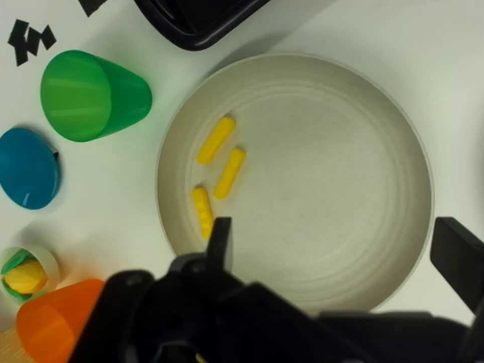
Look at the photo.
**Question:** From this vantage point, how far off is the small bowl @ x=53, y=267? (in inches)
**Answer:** 17.2

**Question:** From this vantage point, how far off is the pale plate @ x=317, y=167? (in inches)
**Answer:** 13.3

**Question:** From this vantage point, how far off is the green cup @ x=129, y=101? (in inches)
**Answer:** 13.2

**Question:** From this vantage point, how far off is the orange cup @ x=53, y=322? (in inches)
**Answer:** 15.2

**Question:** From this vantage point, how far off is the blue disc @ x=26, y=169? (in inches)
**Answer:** 17.3

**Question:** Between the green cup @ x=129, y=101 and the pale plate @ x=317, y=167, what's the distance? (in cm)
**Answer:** 18.1

